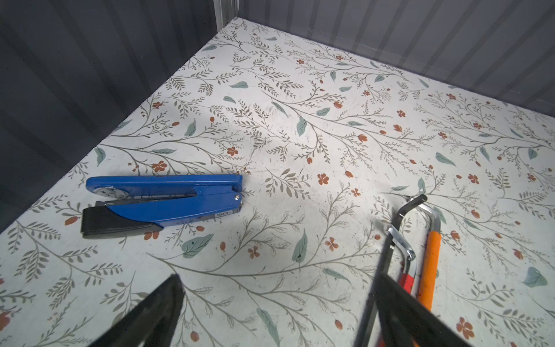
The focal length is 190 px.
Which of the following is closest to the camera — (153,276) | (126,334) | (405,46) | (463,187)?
(126,334)

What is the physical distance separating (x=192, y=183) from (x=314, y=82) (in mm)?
283

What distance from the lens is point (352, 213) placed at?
0.798 feet

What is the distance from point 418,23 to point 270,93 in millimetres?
349

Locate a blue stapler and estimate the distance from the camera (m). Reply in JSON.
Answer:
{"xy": [162, 201], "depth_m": 0.193}

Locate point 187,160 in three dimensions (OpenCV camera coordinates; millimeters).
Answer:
(-117, -15, 253)

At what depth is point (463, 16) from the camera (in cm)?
37.3

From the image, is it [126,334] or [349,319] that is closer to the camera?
[126,334]

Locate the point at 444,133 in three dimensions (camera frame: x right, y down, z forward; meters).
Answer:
(0.289, -0.065, 0.339)

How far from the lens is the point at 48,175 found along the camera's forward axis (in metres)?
0.26

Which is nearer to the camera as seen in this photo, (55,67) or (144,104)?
(55,67)

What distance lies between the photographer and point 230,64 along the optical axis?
1.201 feet

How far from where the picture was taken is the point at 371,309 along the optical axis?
0.622 feet

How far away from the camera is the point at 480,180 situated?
11.59 inches

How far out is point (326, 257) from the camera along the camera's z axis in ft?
0.70

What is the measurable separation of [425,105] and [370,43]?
194 mm

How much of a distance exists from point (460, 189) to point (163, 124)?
1.428 ft

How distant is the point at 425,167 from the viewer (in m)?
0.29
